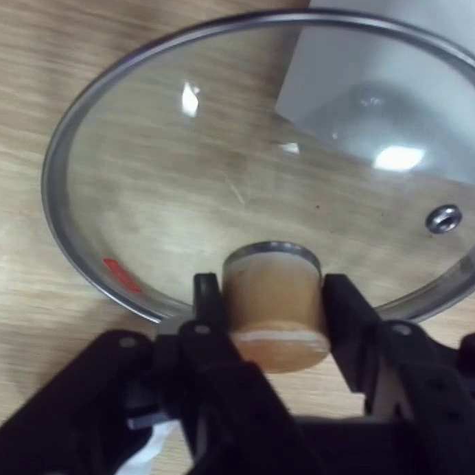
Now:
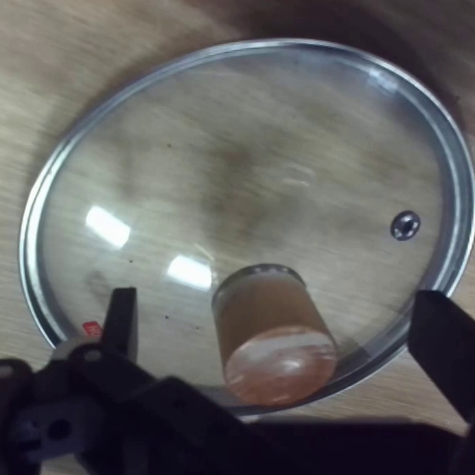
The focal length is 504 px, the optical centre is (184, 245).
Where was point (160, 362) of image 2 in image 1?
hidden
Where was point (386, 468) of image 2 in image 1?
on the gripper
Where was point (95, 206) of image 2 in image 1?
hidden
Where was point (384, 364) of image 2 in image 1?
hidden
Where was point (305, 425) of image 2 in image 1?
on the gripper
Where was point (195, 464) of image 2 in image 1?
on the gripper
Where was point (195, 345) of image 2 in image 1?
hidden
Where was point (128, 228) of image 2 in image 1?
hidden
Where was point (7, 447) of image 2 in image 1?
on the gripper
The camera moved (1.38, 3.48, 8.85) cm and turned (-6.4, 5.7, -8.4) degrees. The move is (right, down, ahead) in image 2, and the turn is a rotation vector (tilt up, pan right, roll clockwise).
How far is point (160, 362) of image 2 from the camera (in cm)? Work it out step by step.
In image 1: hidden, so can't triangulate
Depth: about 24.5 cm
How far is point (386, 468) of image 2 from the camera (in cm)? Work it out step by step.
In image 1: it moves with the camera, so can't triangulate
Depth: about 8.5 cm
